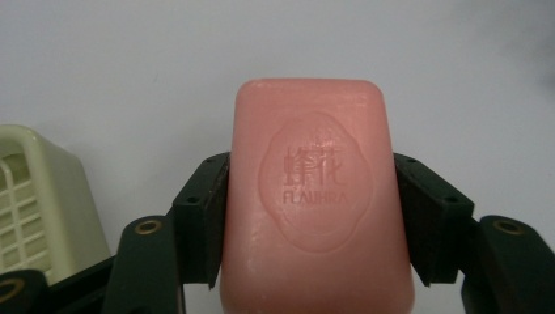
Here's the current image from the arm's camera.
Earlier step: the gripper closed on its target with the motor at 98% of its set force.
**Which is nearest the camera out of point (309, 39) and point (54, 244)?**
Point (54, 244)

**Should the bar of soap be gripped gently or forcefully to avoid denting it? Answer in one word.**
Gently

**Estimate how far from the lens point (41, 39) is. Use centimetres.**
Roughly 20.6 centimetres

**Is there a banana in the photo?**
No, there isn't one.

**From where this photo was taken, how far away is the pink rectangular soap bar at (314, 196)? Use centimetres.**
Roughly 7.9 centimetres

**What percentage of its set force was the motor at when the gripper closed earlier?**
98%

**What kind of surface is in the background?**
A plain, whitish surface

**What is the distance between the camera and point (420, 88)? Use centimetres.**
Roughly 19.3 centimetres

